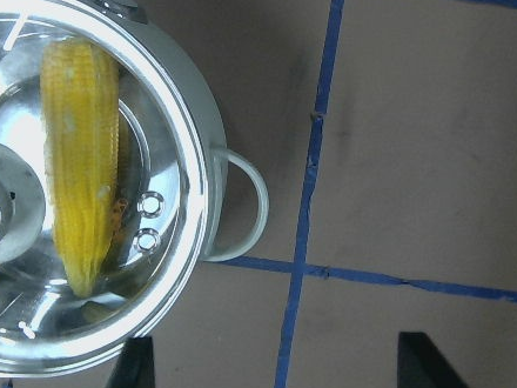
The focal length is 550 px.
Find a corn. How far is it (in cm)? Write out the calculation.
Pixel: (79, 72)
Edge pixels: (47, 168), (116, 168)
Apparent size = 116 - 47 = 69 px
True size ≈ 4.5 cm
Depth = focal length * true size / apparent size = 550 * 4.5 / 69 = 35.9 cm
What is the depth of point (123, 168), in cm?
39.7
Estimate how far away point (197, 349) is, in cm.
48.4
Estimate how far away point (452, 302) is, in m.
0.465
